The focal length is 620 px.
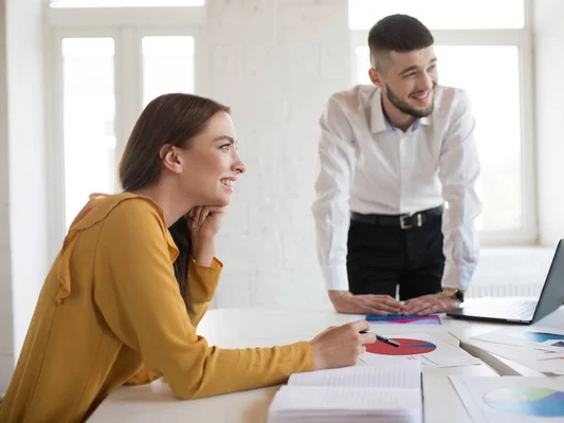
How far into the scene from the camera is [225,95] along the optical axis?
321 cm

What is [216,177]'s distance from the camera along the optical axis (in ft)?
4.28

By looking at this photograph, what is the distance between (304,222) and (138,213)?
2177 millimetres

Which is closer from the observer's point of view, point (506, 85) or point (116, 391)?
point (116, 391)

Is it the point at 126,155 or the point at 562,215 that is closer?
the point at 126,155

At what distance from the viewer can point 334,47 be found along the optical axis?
10.5ft

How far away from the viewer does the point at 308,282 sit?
322 cm

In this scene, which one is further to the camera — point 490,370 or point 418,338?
point 418,338

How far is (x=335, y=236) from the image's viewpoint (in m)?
2.02

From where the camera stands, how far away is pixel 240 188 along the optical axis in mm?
3212

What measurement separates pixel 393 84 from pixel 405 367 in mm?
1149

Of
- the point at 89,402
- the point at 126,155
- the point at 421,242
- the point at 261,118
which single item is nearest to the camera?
the point at 89,402

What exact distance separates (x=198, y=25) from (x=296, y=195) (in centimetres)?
108

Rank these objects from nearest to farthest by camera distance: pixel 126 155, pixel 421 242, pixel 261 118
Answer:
1. pixel 126 155
2. pixel 421 242
3. pixel 261 118

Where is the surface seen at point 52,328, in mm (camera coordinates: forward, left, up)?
(1065, 391, -199)

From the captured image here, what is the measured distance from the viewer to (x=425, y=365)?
3.84ft

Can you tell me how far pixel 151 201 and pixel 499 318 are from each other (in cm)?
96

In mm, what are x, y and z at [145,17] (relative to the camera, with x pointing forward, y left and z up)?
(3376, 738, 1050)

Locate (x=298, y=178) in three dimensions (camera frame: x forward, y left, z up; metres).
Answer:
(3.22, -0.09, 0.17)

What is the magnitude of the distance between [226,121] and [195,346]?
1.70 ft

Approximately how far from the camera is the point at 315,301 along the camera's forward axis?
321 cm

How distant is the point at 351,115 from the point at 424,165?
0.30 metres

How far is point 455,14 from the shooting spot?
3.56 m
